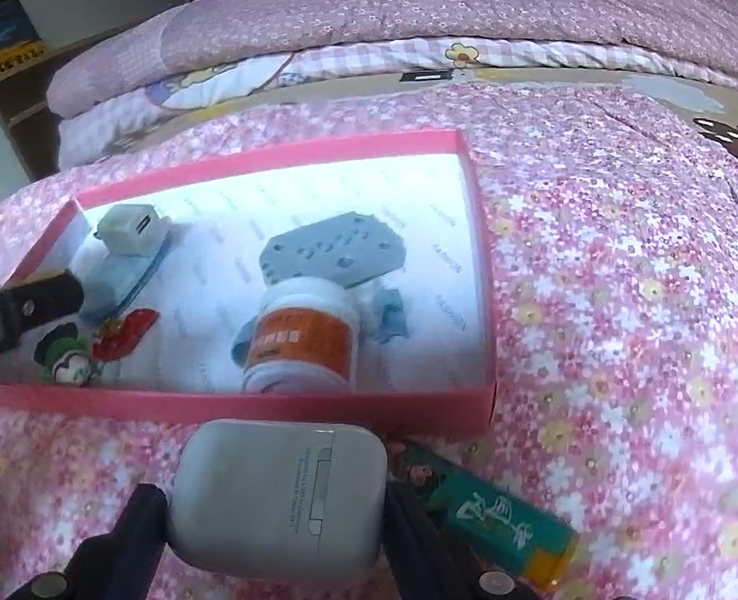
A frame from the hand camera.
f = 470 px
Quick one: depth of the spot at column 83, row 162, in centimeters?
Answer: 77.8 centimeters
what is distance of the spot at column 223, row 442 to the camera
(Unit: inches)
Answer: 4.2 inches
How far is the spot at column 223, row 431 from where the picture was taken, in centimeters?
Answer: 10.9 centimeters
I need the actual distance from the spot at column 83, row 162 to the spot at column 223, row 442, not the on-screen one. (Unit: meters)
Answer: 0.899 meters
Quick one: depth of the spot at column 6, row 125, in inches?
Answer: 41.0 inches
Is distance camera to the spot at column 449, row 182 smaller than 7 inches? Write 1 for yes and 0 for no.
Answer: 0
